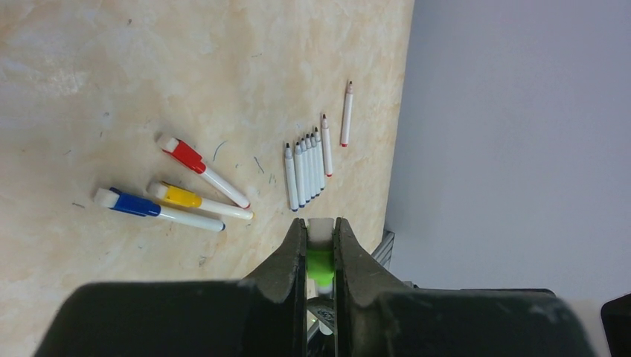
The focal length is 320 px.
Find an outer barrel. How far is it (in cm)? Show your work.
Position in the image: (347, 114)
Edge pixels: (344, 146), (350, 81)
Size in the image = sqrt((350 - 344)**2 + (146 - 81)**2) = 65 px
Real size ~ 8.6 cm
Distance from the camera = focal length * real size / size in the image = 320 * 8.6 / 65 = 42.3 cm
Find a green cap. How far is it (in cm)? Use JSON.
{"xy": [320, 264], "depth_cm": 12.0}
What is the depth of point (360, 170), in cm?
52.2
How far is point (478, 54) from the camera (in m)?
0.554
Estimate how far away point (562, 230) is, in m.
0.582
